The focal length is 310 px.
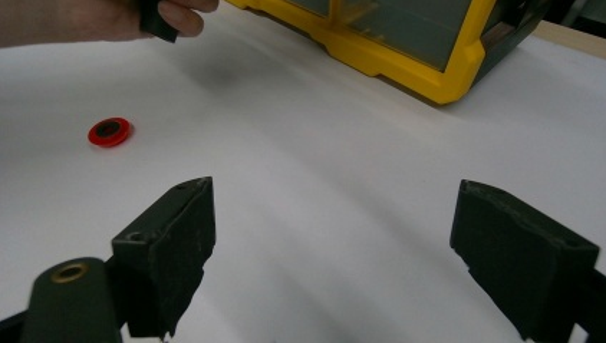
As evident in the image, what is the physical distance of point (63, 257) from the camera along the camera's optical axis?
0.588 feet

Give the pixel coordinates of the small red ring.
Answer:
(109, 131)

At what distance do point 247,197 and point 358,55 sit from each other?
6.42 inches

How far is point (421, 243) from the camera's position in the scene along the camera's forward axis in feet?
0.589

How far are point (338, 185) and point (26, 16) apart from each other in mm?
211

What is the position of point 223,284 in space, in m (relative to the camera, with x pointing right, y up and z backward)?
(-0.043, -0.061, -0.168)

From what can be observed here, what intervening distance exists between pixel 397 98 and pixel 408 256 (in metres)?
0.139

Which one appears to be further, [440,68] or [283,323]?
[440,68]

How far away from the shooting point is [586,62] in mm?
286

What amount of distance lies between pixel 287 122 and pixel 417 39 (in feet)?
0.388

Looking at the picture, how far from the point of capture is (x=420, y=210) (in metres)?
0.193

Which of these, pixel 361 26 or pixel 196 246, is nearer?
pixel 196 246

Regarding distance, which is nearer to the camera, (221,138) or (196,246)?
(196,246)

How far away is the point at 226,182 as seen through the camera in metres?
0.209

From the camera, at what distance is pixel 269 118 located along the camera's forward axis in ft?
0.812

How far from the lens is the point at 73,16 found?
188mm

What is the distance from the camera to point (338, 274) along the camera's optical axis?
0.169m

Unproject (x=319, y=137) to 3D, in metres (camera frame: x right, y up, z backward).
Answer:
(0.012, 0.026, -0.234)
